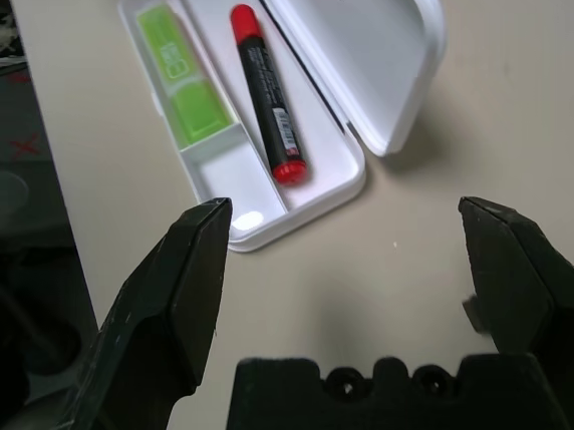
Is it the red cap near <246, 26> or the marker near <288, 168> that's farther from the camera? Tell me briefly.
The red cap.

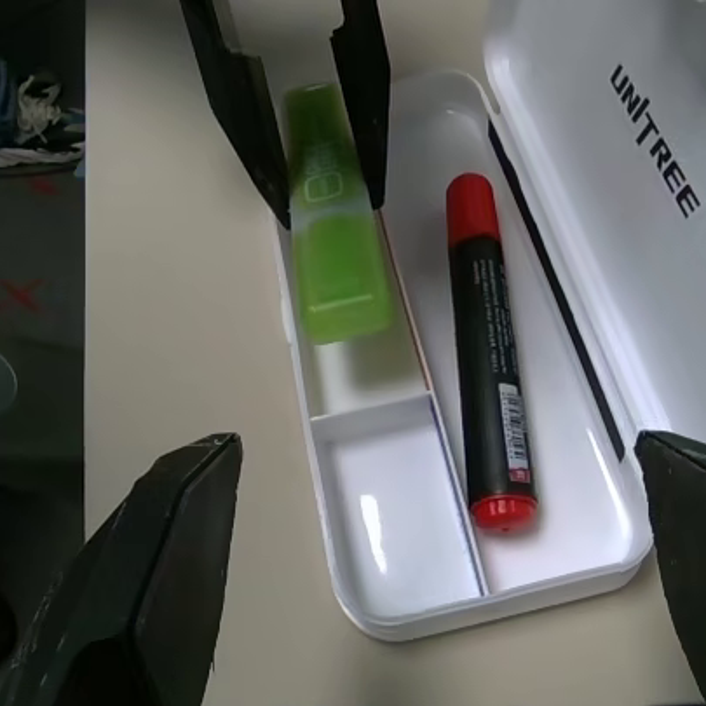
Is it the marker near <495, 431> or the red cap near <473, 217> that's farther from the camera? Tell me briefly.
The red cap.

